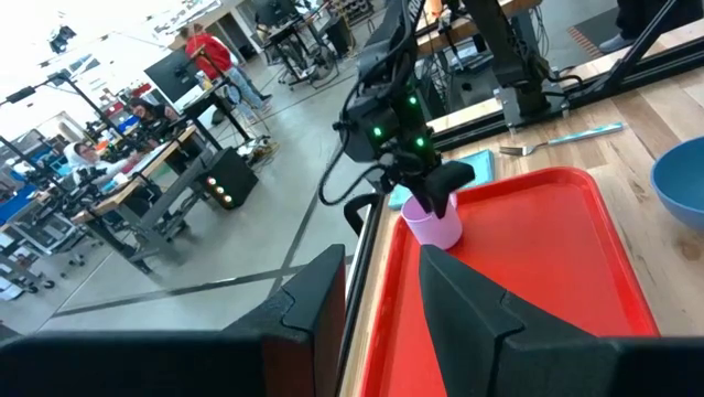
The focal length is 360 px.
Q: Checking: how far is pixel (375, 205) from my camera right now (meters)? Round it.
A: 0.8 metres
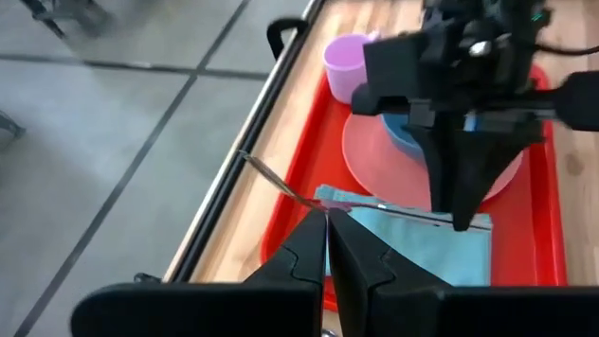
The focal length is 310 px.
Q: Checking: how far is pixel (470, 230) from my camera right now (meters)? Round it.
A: 0.4 metres
